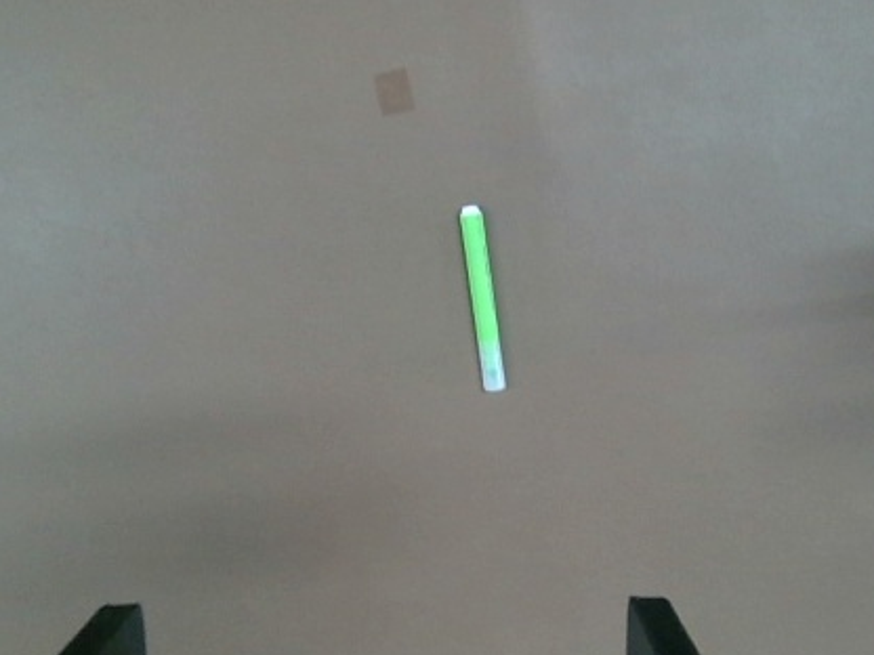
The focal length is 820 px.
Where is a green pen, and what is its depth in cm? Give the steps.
Position in the image: (469, 219)
Endpoints: (470, 206), (495, 391)
Apparent size = √((495 − 470)² + (391 − 206)²) = 187 px
Real size ≈ 13.4 cm
Distance = focal length × real size ÷ apparent size = 820 × 13.4 ÷ 187 = 58.8 cm
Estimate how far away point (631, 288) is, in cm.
58.3
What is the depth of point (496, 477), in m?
0.60
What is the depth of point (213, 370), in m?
0.60
